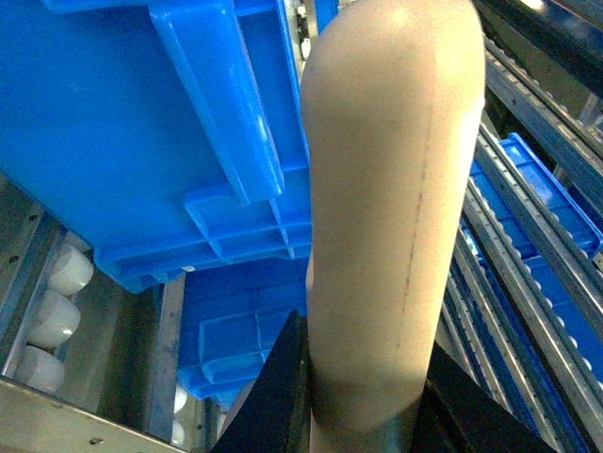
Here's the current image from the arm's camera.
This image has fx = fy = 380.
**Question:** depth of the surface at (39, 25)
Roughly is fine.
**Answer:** It's roughly 5 inches from the lens.

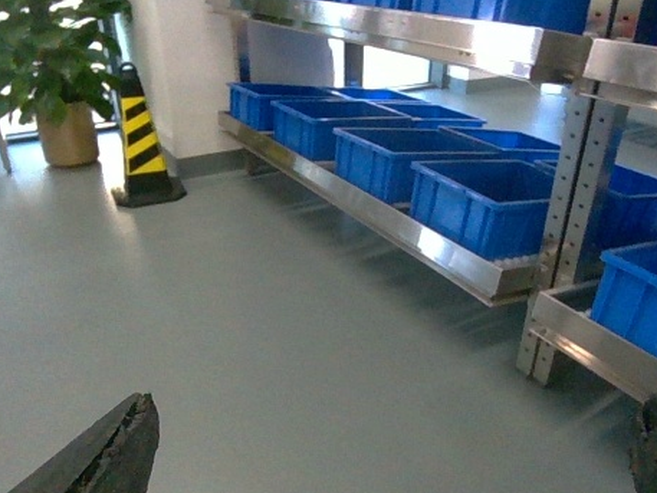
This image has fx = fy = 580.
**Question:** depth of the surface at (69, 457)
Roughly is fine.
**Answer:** It's roughly 3 inches from the lens.

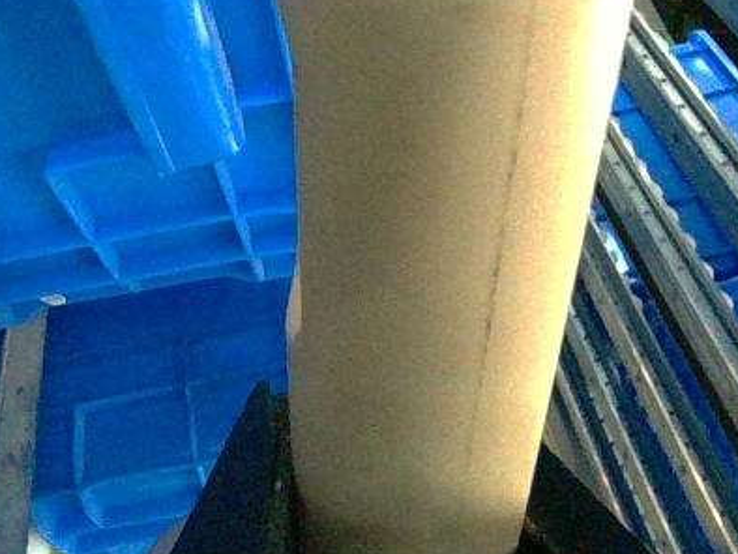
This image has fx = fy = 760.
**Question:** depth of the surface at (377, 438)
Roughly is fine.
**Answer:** It's roughly 3 inches from the lens.

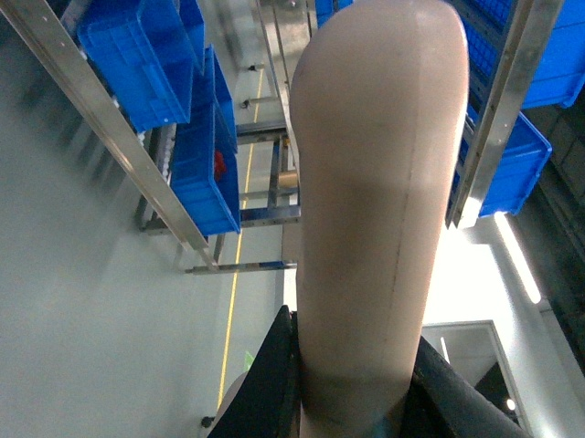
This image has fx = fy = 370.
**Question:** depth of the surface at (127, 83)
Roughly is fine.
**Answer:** It's roughly 40 inches from the lens.

